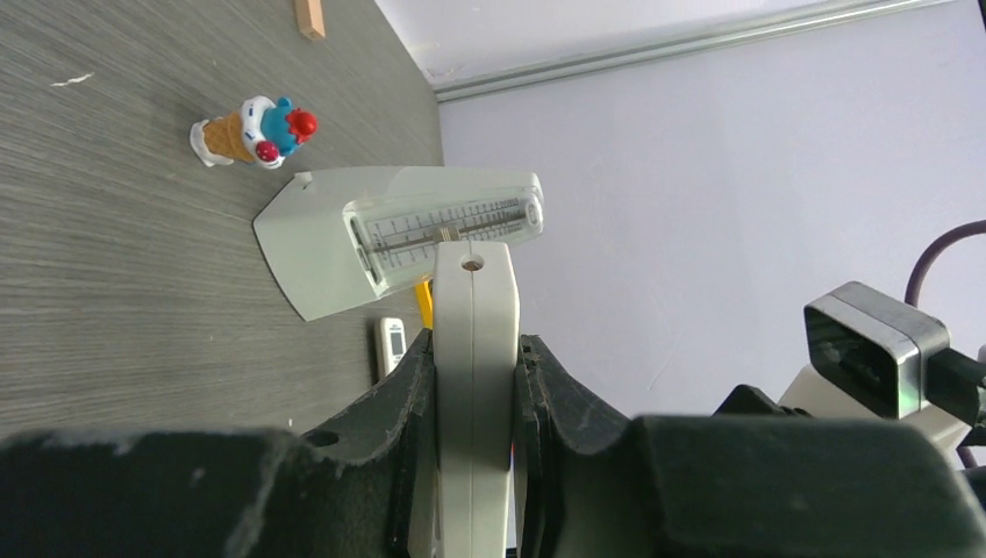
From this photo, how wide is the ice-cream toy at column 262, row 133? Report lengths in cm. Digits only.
3.7
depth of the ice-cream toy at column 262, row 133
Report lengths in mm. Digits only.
292
